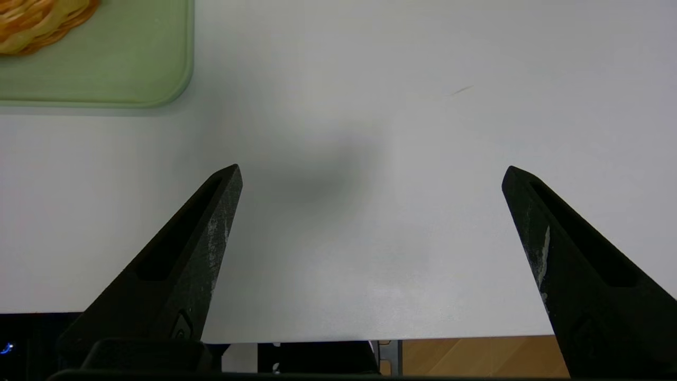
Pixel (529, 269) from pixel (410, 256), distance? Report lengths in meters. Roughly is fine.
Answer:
0.10 m
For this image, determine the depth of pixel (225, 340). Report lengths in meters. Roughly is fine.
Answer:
0.25 m
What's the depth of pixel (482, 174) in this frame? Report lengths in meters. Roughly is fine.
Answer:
0.27 m
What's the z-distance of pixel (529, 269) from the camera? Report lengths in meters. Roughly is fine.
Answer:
0.27 m
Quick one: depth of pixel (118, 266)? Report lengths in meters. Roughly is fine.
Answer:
0.25 m
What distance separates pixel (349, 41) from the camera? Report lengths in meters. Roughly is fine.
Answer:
0.26 m
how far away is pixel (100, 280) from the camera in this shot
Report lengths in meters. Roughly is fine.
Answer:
0.24 m
